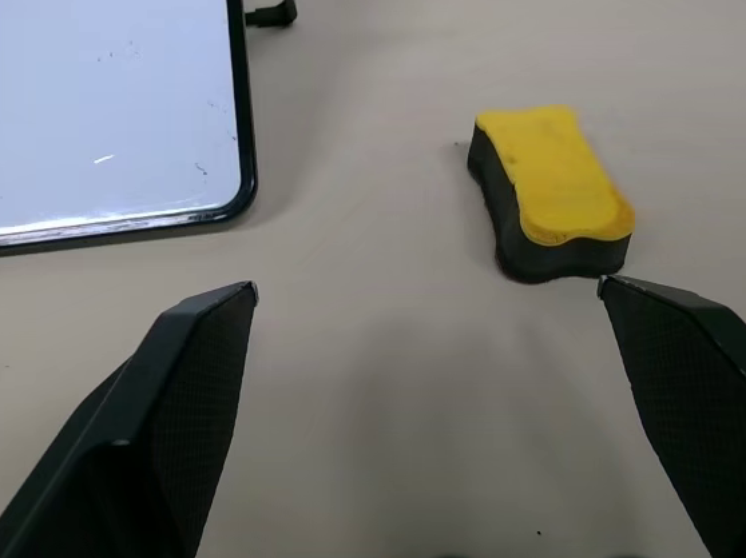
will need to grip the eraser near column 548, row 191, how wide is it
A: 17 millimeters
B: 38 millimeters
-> B
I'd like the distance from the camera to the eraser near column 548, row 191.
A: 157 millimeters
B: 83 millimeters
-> A
